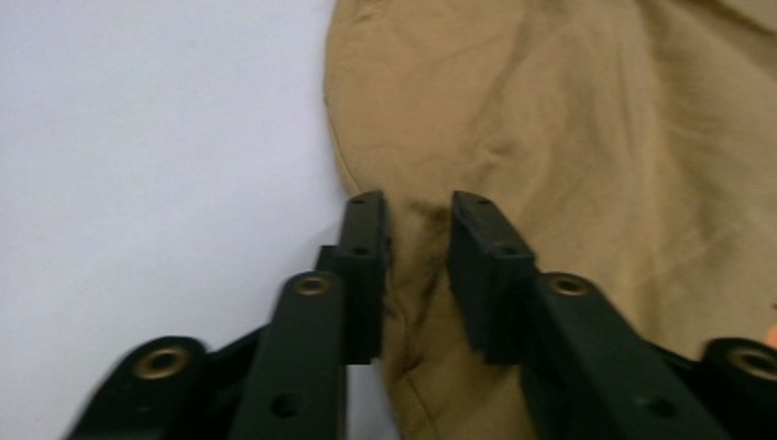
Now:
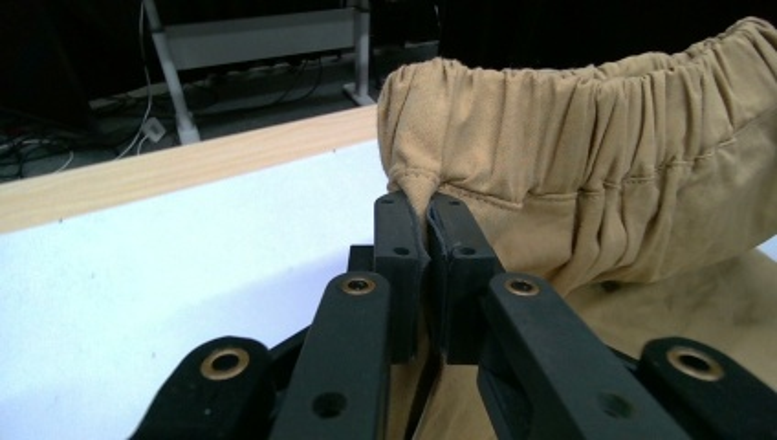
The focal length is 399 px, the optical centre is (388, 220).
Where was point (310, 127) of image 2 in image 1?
out of view
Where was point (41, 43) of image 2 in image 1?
out of view
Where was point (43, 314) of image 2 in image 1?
out of view
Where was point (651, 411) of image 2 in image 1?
on the gripper
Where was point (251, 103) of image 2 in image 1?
out of view
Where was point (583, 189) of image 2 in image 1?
moved
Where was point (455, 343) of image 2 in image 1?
on the gripper
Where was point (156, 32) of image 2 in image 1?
out of view
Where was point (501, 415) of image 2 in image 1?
on the gripper
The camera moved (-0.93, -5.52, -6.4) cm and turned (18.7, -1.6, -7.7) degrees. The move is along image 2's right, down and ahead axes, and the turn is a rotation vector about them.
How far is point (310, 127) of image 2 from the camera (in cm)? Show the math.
Same point in image 1: out of view, so can't triangulate
Depth ≈ 40.1 cm
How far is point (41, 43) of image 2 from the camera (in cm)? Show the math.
Same point in image 1: out of view, so can't triangulate
Depth ≈ 105.2 cm
